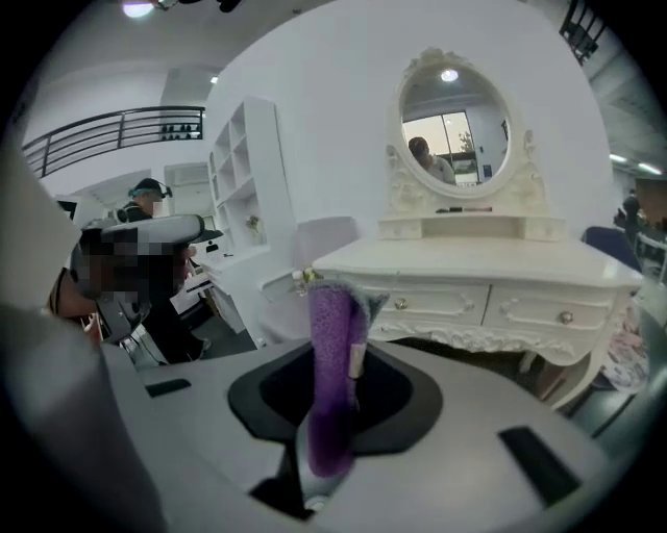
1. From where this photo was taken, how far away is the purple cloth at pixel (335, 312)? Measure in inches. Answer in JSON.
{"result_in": 3.3}
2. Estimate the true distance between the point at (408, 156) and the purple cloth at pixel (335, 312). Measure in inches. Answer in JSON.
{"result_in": 28.7}
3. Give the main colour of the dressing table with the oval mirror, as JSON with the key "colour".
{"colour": "cream"}
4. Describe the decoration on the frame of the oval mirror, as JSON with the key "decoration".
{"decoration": "carved ornate scrollwork"}
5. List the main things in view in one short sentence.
There is a purple fuzzy cloth in the gripper, a dressing table with an oval mirror, a chair, a white shelving unit, a black railing and a person in a dark cap.
